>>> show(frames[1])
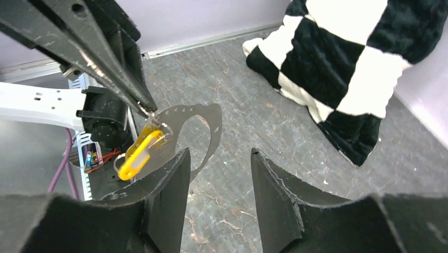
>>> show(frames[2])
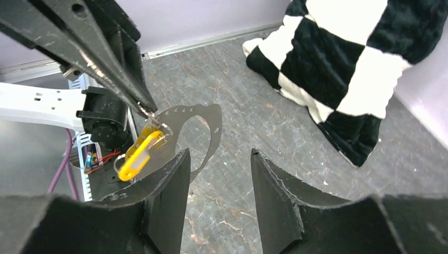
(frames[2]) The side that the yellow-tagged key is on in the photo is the left.
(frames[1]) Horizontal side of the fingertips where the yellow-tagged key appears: left
